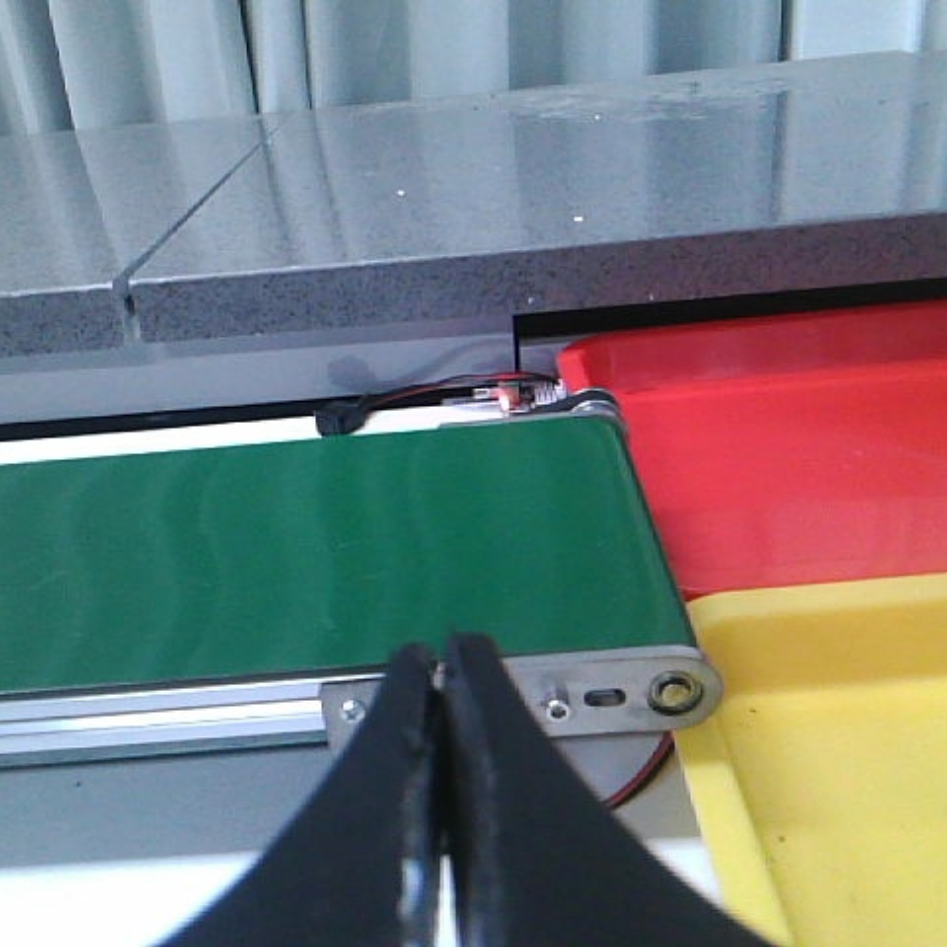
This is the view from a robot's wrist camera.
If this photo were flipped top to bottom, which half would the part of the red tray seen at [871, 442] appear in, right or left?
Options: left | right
right
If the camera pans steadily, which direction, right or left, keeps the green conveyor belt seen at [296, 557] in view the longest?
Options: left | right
left
